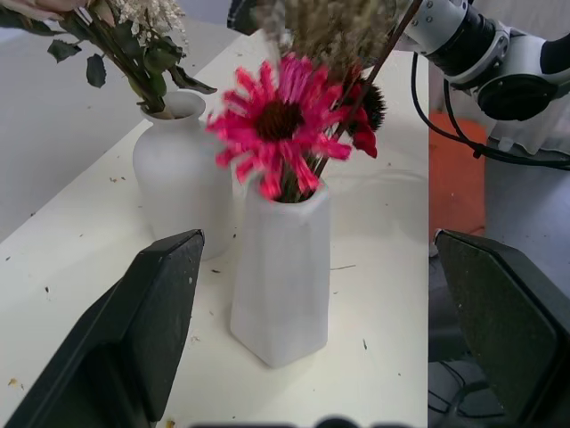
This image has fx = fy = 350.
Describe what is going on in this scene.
Dried or artificial flowers stand in white vases on a pale table scattered with small bits of debris. Dark gripper fingers frame the view from both sides, and part of a white and black robot arm with a cable is visible at the upper right. A hand seems to be touching the stems at the upper left.

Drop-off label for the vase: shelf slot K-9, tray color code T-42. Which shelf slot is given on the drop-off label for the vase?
The label gives shelf slot K-9.

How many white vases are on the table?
There are two white vases on the table.

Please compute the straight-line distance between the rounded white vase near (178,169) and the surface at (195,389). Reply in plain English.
Somewhere around 15.0 cm.

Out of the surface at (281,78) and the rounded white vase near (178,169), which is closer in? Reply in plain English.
The surface at (281,78) is closer to the camera.

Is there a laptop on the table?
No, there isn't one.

